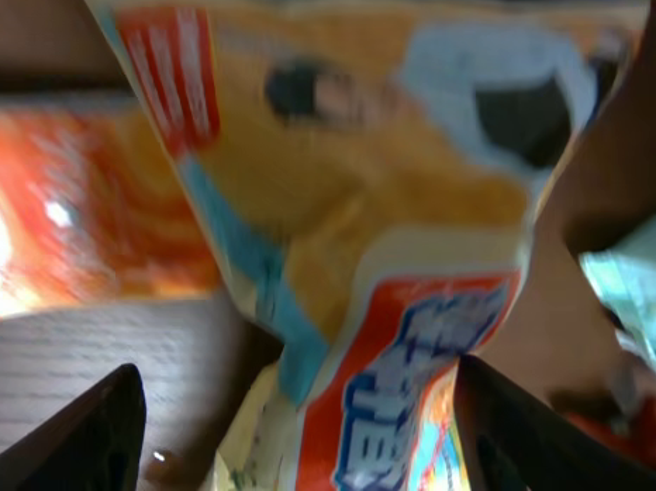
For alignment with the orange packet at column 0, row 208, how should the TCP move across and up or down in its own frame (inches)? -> It's 2.8 inches to the left and 1.2 inches up in the gripper's frame.
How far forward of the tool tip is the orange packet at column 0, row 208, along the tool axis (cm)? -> The orange packet at column 0, row 208: 3.3 centimeters.
